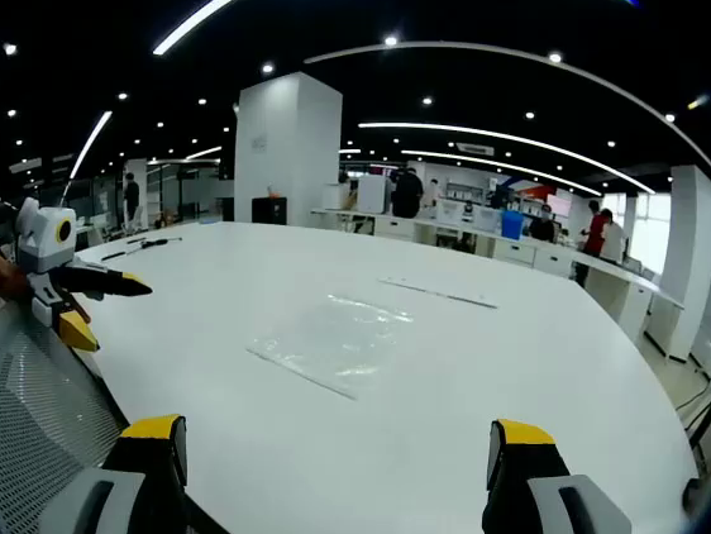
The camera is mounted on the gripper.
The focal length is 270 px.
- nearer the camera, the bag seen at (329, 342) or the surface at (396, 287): the bag seen at (329, 342)
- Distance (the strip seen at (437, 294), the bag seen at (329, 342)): 32cm
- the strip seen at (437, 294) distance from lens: 59cm
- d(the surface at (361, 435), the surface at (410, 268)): 60cm
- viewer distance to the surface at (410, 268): 78cm
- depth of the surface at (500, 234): 215cm
